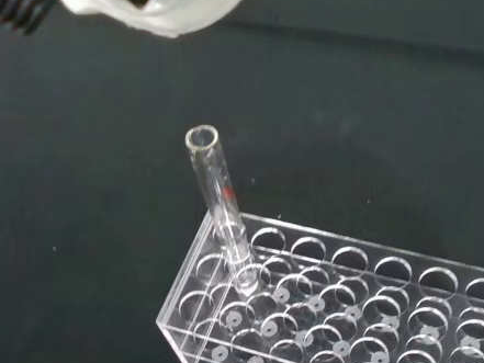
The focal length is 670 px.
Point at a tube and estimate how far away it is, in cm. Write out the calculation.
Position in the image: (218, 197)
Endpoints: (210, 215), (237, 207)
Span in the image = √((237 - 210)² + (215 - 207)²) = 28 px
True span ≈ 1.5 cm
Distance from the camera = focal length × true span / span in the image = 670 × 1.5 / 28 = 35.9 cm
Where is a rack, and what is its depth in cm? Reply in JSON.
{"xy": [406, 354], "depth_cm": 40.2}
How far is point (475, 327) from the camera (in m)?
0.405
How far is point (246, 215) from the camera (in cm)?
38.9
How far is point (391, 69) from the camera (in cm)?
53.3
